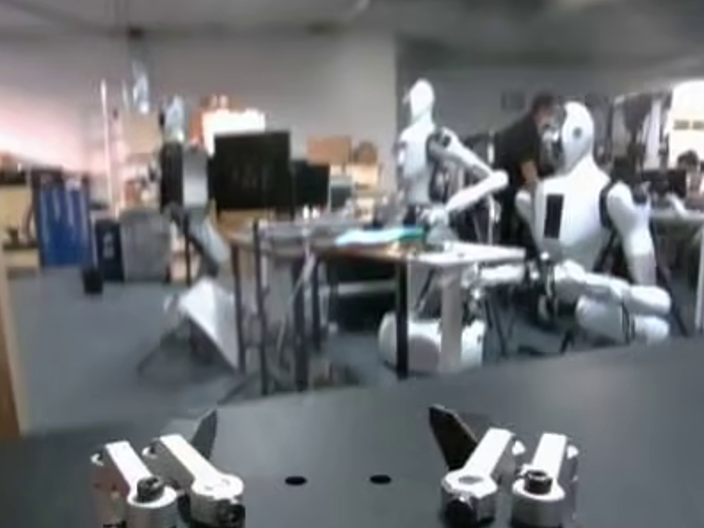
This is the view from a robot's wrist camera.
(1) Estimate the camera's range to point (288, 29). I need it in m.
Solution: It's 6.80 m away.
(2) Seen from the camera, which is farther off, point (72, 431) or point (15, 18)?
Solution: Point (15, 18) lies farther out.
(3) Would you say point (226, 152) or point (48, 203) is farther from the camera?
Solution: Point (48, 203) sits farther back.
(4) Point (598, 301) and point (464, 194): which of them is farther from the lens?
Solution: I think point (464, 194).
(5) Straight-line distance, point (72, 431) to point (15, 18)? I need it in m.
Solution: Looks like 6.97 m.
